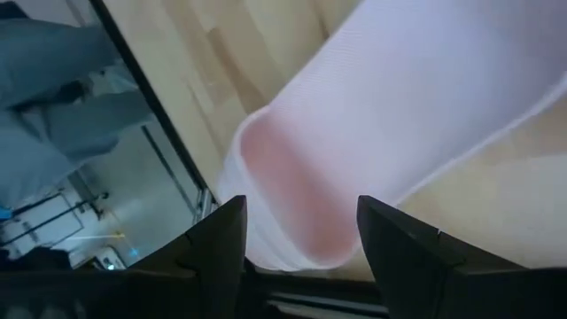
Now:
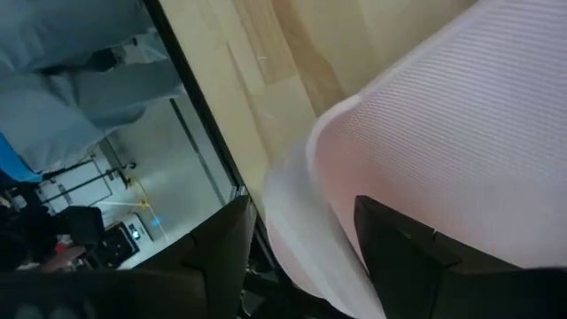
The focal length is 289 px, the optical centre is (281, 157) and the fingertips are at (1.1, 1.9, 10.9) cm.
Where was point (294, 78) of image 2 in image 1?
[234, 97]
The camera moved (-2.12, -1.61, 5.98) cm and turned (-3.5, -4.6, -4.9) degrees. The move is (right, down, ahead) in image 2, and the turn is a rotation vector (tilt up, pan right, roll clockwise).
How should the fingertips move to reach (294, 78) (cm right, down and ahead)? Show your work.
Same point in image 1: (234, 97)
Lens distortion: small
Corrected for the turn = (234, 97) rotated by (3.5, 4.6, 4.9) degrees = (263, 76)
Parallax in x = 263 − 294 = -31 px
Pixels from centre = 263 − 281 = -18 px
Depth = (focal length × move right − pixels from centre × move ahead) / parallax = (289 × (-2.12) − (-18) × 5.98) / (-31) = (-612.68 − (-107.64)) / (-31) = -505.04 / (-31) = 16.3 cm
Right of the camera = (x − centre x) × depth / focal length = (294 − 281) × 16.3 / 289 = 0.7 cm
Down from the camera = (y − centre y) × depth / focal length = (78 − 157) × 16.3 / 289 = -4.5 cm
From the fingertips = (right, down, depth) − fingertips = (0.7, -4.5, 16.3) − (1.1, 1.9, 10.9) = (-0.4, -6.4, 5.4) cm
Would the fingertips close on that exact spot? no
